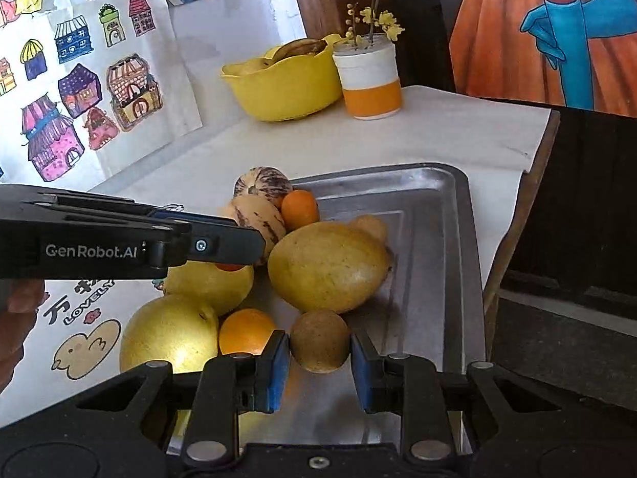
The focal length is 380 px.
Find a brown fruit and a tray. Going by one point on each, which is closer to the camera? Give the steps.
Brown fruit: at (319, 340), depth ~ 13.7 cm
Tray: at (438, 223), depth ~ 26.4 cm
Comparison: 13.7 < 26.4
Closer to the camera: brown fruit
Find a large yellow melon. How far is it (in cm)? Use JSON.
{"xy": [328, 267], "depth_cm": 19.9}
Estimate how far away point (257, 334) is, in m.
0.193
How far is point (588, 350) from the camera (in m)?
0.753
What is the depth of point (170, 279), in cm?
22.4
